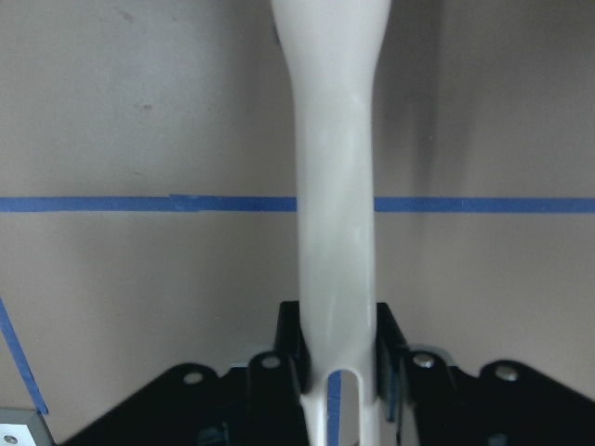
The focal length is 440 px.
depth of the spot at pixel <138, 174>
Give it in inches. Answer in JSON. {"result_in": 10}
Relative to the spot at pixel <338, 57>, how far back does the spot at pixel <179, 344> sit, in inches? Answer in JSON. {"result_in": 7}
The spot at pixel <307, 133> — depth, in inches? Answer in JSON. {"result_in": 5}
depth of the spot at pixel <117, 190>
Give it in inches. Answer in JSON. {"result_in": 10}
